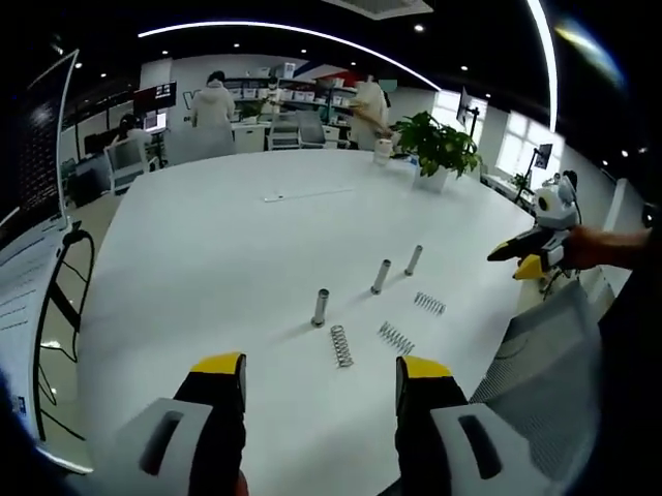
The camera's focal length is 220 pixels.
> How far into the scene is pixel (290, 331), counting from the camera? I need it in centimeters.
26 centimeters
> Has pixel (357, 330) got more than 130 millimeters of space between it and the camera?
Yep
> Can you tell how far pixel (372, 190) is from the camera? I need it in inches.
27 inches
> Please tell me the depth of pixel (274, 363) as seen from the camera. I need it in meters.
0.22 meters
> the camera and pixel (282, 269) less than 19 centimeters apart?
Nope
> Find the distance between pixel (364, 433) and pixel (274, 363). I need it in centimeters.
13 centimeters
